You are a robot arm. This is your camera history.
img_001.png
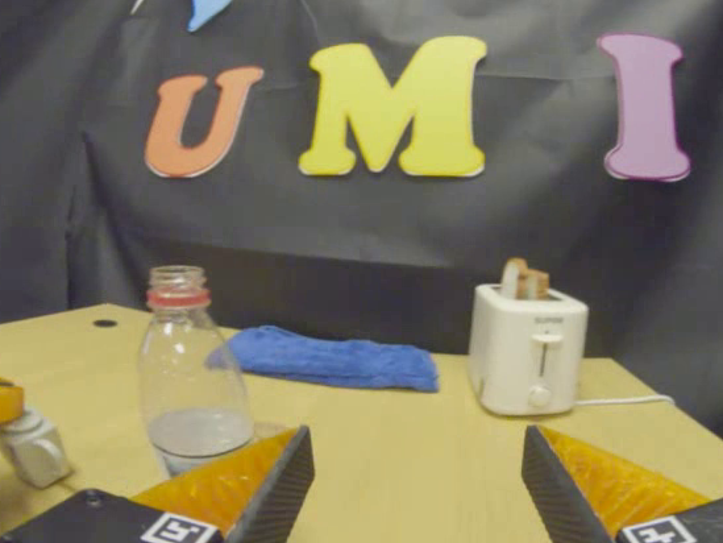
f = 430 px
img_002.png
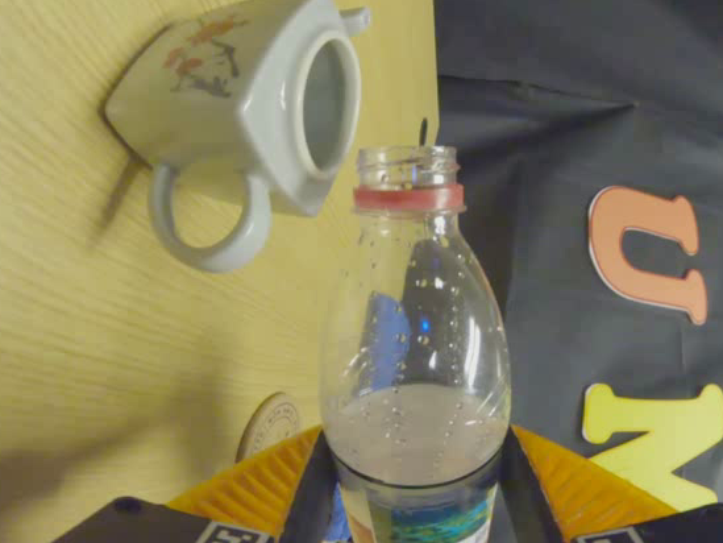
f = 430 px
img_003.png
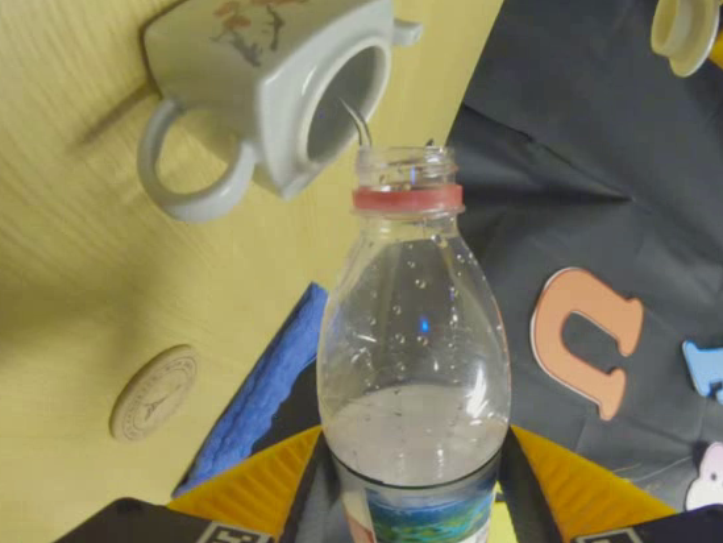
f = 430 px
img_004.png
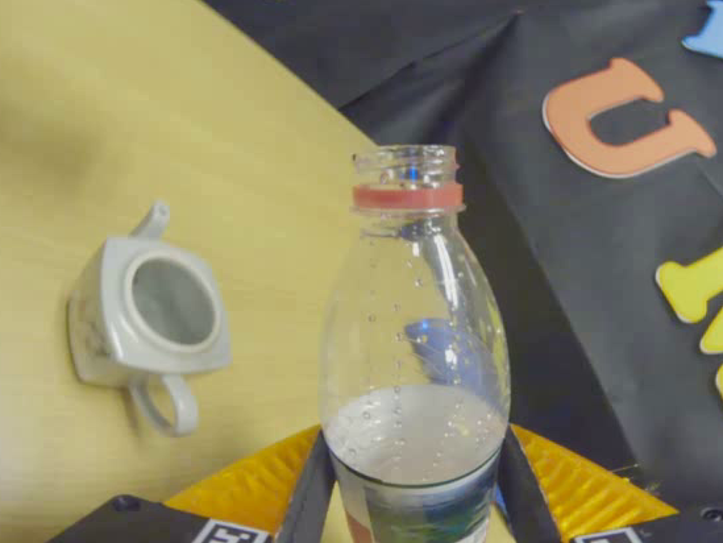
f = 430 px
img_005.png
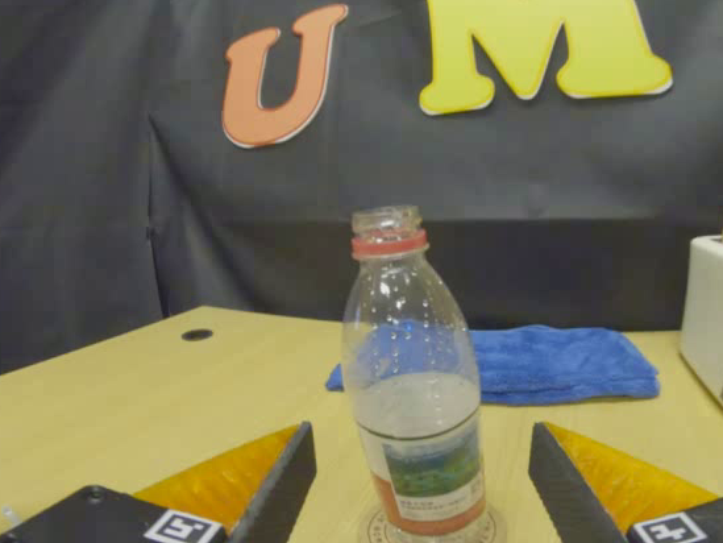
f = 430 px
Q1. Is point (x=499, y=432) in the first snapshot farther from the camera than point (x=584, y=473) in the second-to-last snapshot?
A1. yes

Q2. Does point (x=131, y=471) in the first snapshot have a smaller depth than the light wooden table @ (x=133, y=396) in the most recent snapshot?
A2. yes

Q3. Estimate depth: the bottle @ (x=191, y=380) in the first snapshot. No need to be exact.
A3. approx. 8 inches

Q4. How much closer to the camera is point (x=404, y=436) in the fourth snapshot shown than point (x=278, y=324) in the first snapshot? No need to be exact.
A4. 29 inches

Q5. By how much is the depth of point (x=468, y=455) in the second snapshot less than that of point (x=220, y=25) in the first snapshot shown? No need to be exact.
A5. 29 inches

